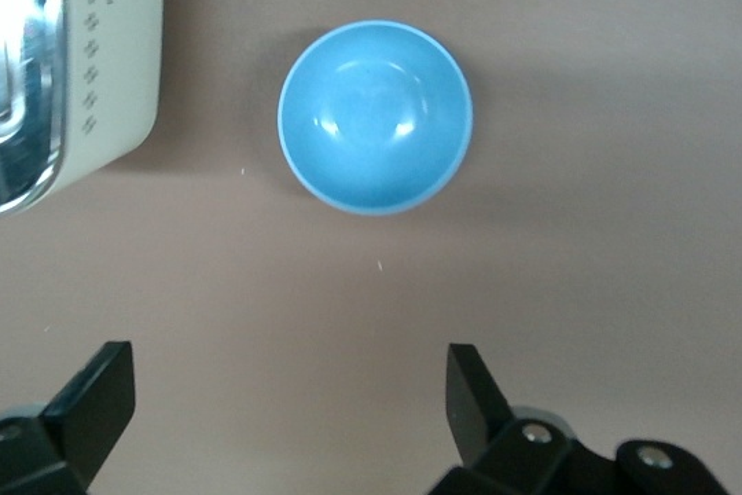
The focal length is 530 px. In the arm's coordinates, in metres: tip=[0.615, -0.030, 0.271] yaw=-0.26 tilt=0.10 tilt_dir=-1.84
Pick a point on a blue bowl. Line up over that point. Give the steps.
Blue bowl: at (375, 102)
Spot straight below the gripper: (310, 186)
Error right in the image ≈ 0.051 m
Error up in the image ≈ 0.068 m
Image right, in the arm's axes = (cos(yaw), sin(yaw)) = (cos(-0.26), sin(-0.26)) = (0.966, -0.257)
Image up, in the arm's axes = (-sin(yaw), cos(yaw)) = (0.257, 0.966)
Move = error right × image right + error up × image up = 0.051 × (0.966, -0.257) + 0.068 × (0.257, 0.966) = (0.067, 0.053) m
Target = tip + move = (0.615, -0.030) + (0.067, 0.053) = (0.682, 0.023) m
Distance to move = √(0.067² + 0.053²) = 0.085 m
Lined up before moving (within 0.02 m)? 0.085 ≥ 0.02, so no
